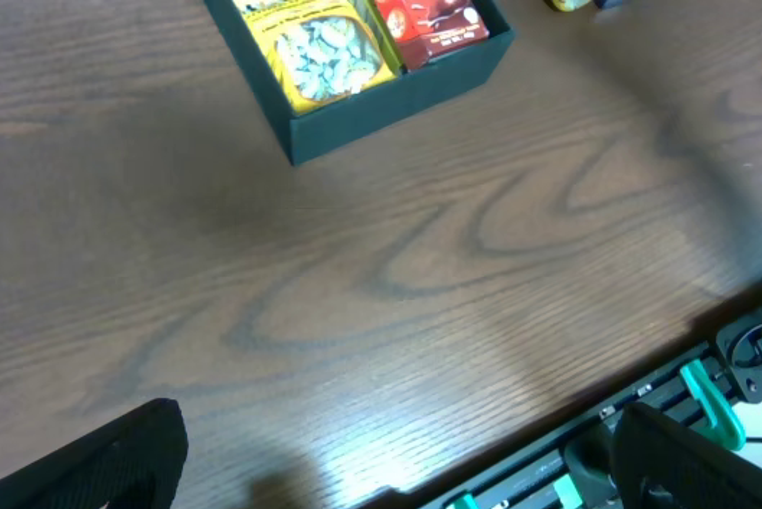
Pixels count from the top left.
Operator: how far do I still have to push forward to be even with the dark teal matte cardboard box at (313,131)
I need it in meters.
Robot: approx. 0.301 m
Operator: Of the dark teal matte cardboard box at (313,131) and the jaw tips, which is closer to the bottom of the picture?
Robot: the jaw tips
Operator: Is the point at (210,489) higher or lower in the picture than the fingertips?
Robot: lower
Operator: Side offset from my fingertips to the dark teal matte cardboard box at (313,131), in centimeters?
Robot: left: 6.4 cm
